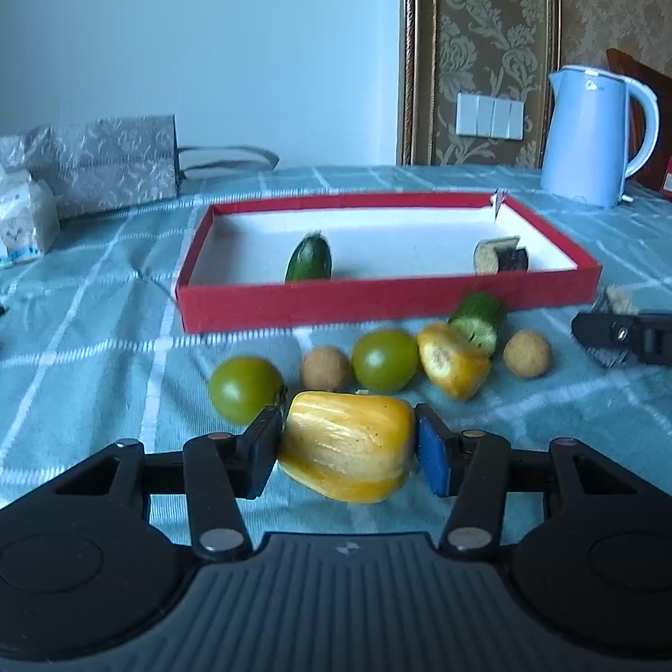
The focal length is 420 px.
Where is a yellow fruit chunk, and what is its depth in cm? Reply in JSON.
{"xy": [346, 446], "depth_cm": 13.1}
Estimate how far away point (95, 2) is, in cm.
53.9
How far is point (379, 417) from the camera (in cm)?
13.4
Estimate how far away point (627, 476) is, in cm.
7.0
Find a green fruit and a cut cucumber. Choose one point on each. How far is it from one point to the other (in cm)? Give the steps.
Green fruit: pixel (245, 385), depth ~ 18.3 cm
Cut cucumber: pixel (478, 316), depth ~ 23.2 cm
Difference in the image plane ~ 12.4 cm
Depth difference = 23.2 - 18.3 = 4.9 cm
Straight-line distance = sqrt(difference in the image plane**2 + depth difference**2) = sqrt(12.4**2 + 4.9**2) = 13.3 cm
